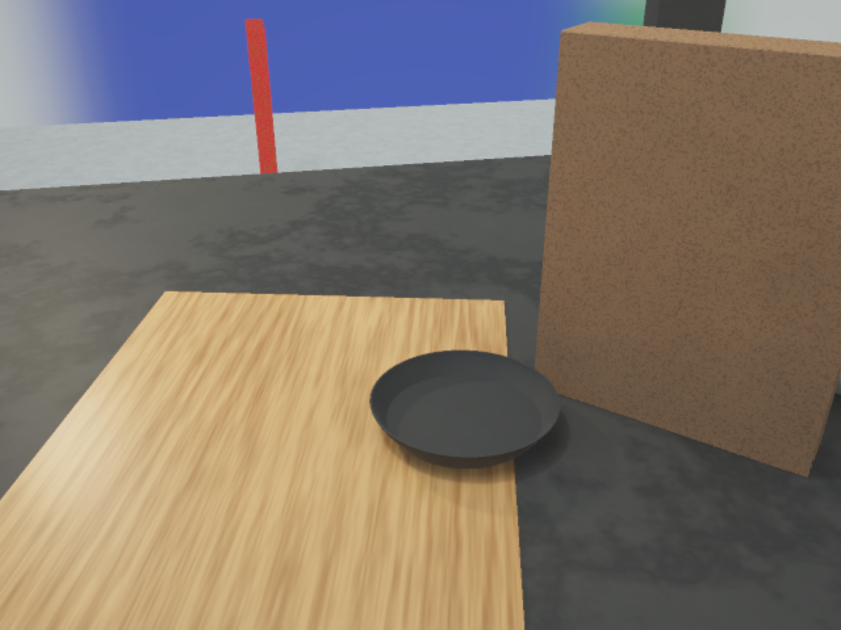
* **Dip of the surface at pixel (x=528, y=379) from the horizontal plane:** 56°
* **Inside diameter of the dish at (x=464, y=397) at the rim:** 10 centimeters
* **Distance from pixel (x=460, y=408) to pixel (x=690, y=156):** 18 centimeters
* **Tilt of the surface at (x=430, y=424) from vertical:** 90°
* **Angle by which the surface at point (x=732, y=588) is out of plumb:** 90°
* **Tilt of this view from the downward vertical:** 62°
